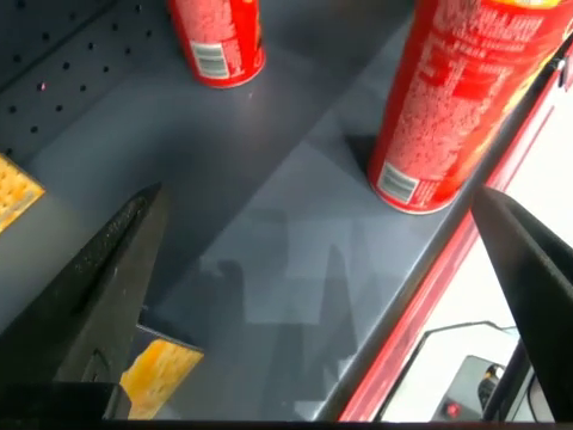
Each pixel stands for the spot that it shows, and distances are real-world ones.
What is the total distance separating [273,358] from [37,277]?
6.77 inches

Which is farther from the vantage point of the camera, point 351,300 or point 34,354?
point 351,300

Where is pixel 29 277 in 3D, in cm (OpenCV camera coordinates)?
(-17.6, 4.3, 26.5)

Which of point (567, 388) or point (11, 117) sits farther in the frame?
point (11, 117)

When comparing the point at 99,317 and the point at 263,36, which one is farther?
the point at 263,36

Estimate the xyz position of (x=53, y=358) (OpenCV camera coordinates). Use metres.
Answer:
(-0.041, 0.025, 0.067)

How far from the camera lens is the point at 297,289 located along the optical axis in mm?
248

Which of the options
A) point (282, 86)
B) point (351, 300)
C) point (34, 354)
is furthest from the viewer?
point (282, 86)

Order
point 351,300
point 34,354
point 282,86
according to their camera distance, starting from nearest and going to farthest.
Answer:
point 34,354
point 351,300
point 282,86

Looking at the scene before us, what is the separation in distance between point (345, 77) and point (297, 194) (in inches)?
4.61

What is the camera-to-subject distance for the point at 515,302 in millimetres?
99

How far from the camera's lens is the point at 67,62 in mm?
293

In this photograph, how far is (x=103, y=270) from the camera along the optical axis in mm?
87

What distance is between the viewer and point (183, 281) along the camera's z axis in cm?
25.4

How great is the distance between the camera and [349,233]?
263mm

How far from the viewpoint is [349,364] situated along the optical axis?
0.750 feet

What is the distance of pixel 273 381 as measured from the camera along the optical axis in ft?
0.74

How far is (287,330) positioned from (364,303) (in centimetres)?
5.1

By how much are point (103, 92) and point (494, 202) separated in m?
0.32

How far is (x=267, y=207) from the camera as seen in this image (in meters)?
0.27

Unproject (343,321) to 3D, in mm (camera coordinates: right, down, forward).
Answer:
(35, 66, 239)

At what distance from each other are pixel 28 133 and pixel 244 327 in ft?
0.73

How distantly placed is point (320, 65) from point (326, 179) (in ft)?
0.37
